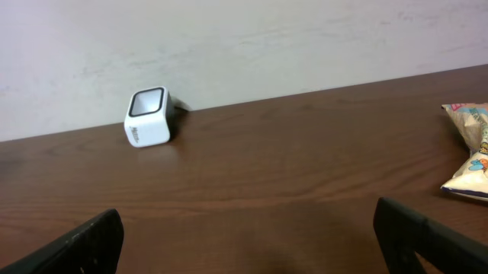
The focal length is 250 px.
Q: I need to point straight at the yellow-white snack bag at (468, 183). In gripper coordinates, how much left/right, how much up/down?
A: 8.8 inches to the right, 2.9 inches down.
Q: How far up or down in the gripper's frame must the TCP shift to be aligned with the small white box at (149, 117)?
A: 3.7 inches down.
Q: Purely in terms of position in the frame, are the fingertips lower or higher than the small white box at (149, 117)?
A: Lower.
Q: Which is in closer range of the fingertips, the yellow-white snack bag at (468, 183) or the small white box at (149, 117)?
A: The yellow-white snack bag.
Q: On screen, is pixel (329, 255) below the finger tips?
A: Yes.
